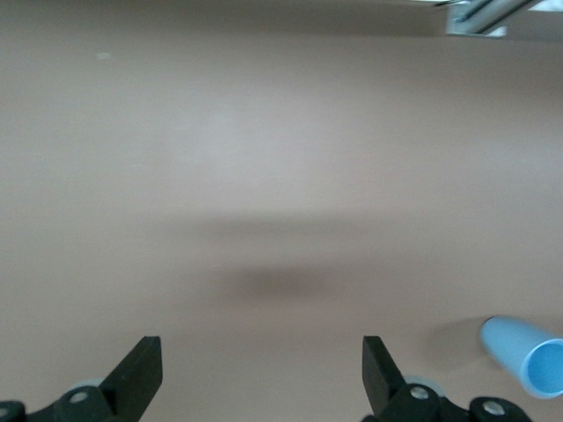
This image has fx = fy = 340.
spatial distance the surface at [464, 283] to the surface at [223, 348]: 0.387 metres.
the surface at [236, 364] / the surface at [264, 133] distance: 0.349 metres.
the surface at [69, 365] depth from viewpoint: 0.498 metres.
